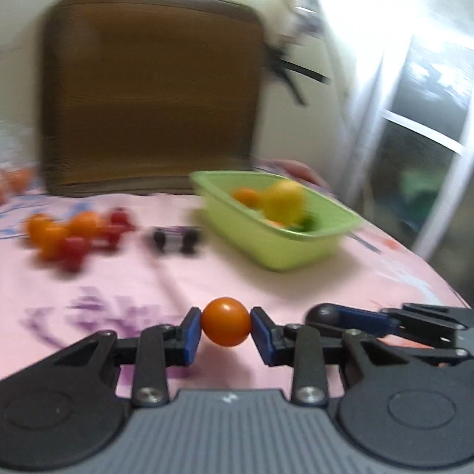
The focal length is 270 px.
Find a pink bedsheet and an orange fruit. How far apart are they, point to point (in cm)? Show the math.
Pink bedsheet: at (3, 310), depth ≈ 14.5 cm
Orange fruit: at (226, 321), depth ≈ 13.5 cm
Difference across the image ≈ 16.5 cm
Depth difference = 14.5 − 13.5 = 1.0 cm
Straight-line distance = √(difference across the image² + depth difference²) = √(16.5² + 1.0²) = 16.5 cm
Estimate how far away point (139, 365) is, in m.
0.071
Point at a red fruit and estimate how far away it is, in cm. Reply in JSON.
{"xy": [74, 247], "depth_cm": 19.2}
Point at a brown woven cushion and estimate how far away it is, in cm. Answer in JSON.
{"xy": [151, 89], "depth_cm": 34.9}
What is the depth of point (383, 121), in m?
0.546
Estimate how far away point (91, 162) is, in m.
0.367
